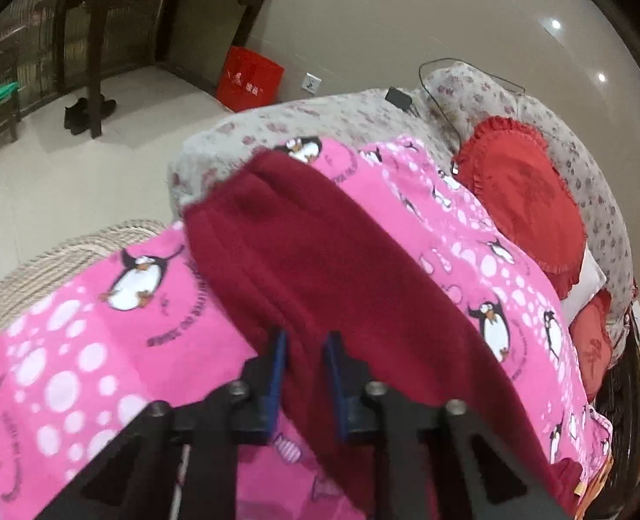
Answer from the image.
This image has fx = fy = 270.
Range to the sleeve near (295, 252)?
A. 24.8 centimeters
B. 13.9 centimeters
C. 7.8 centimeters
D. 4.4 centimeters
B. 13.9 centimeters

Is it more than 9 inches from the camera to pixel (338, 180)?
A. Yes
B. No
B. No

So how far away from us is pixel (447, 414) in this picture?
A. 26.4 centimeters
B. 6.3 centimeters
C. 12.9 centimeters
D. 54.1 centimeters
B. 6.3 centimeters

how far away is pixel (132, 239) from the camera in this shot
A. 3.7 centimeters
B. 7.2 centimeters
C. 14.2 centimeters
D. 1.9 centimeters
C. 14.2 centimeters

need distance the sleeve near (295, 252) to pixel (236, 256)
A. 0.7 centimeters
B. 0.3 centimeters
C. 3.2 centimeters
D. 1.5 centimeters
C. 3.2 centimeters

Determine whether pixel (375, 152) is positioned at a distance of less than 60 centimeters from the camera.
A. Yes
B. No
A. Yes

